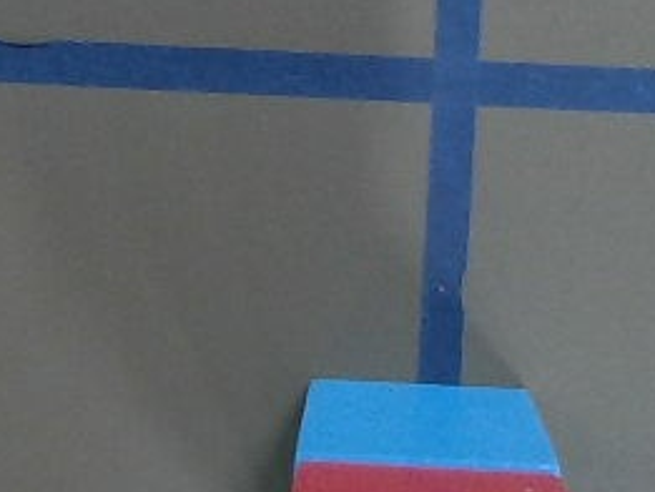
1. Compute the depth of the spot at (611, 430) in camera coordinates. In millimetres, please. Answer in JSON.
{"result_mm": 268}
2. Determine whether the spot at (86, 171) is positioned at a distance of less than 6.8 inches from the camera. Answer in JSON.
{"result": false}
